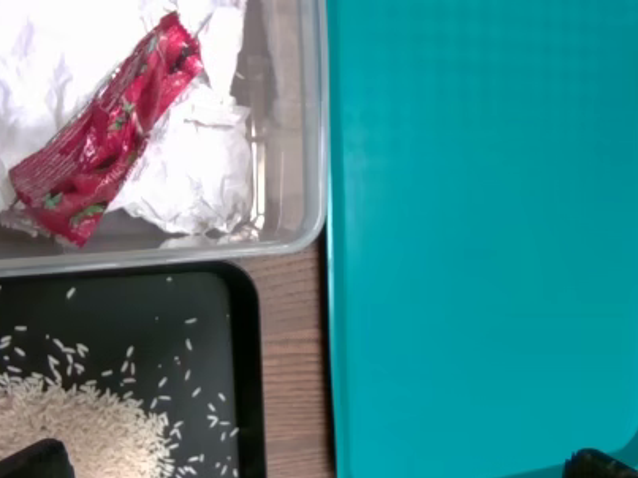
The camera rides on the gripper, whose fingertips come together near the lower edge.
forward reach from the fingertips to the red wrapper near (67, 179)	166 mm
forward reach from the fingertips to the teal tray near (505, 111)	320 mm
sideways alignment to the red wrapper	left: 118 mm
